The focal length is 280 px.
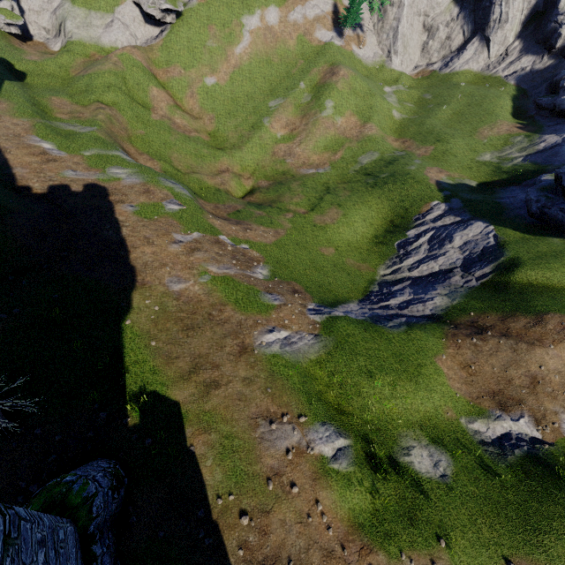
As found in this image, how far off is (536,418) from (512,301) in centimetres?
941

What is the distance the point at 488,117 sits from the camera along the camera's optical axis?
4753 cm

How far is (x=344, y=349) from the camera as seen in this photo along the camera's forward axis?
19141mm

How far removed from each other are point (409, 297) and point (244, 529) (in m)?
21.6

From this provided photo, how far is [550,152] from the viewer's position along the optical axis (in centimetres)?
3950

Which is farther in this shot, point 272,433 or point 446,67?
point 446,67

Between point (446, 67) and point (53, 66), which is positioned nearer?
point (53, 66)

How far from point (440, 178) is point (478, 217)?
10.6 m

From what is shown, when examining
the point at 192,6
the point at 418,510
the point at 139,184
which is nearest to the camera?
the point at 418,510

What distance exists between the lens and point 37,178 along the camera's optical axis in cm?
2383

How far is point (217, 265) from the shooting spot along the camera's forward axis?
74.1 feet

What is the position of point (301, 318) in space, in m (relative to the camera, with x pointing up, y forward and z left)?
(-2.67, 21.11, -1.42)

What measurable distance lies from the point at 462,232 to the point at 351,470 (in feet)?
88.7

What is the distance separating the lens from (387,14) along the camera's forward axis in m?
56.2

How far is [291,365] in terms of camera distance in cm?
1733

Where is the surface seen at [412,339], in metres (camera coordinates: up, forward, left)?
(-4.04, 20.03, -9.23)

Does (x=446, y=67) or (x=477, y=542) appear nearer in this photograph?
(x=477, y=542)

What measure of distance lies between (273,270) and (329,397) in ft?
41.9

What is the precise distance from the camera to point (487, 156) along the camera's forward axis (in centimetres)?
4322

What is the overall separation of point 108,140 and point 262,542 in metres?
37.9

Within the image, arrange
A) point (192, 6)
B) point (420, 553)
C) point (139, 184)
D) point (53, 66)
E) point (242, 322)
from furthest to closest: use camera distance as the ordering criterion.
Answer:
point (192, 6) > point (53, 66) > point (139, 184) > point (242, 322) > point (420, 553)

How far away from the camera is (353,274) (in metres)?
30.3

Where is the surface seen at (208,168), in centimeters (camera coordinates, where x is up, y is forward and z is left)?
(1635, 4041, 1054)
